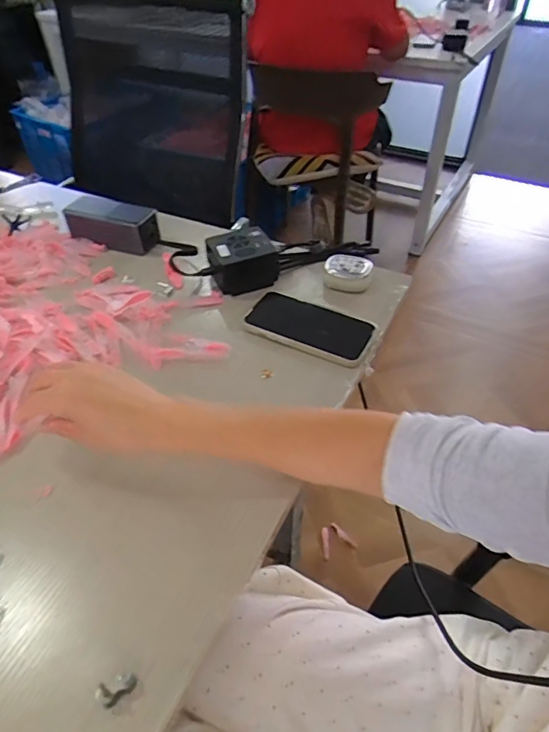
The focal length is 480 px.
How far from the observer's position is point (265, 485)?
16.73 inches

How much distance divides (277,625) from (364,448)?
6.42 inches

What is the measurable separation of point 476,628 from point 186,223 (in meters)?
0.63

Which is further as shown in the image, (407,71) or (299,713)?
(407,71)

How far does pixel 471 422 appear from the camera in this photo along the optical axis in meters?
0.35

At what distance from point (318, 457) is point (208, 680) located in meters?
0.18

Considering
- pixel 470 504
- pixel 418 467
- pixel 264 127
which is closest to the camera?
pixel 470 504

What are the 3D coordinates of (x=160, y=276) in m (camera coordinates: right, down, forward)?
(-0.150, -0.118, 0.633)

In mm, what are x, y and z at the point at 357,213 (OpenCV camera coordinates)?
(325, -599, 1895)

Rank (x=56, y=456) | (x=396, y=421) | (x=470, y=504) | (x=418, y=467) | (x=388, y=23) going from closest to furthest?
1. (x=470, y=504)
2. (x=418, y=467)
3. (x=396, y=421)
4. (x=56, y=456)
5. (x=388, y=23)

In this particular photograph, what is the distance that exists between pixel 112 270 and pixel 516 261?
6.867 feet

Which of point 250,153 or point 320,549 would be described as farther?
point 250,153

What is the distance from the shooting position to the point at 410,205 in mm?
2421

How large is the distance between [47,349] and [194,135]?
5.133ft

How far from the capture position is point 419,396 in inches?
62.20

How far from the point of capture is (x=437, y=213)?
8.152 ft

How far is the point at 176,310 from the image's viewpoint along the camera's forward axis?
0.58 m

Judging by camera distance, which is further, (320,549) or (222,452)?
(320,549)

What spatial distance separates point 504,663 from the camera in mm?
441

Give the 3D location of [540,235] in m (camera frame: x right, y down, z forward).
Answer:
(1.307, -0.641, 2.373)

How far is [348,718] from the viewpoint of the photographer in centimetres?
37.8

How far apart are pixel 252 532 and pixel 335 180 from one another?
1379 millimetres

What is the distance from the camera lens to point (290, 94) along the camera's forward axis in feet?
4.55
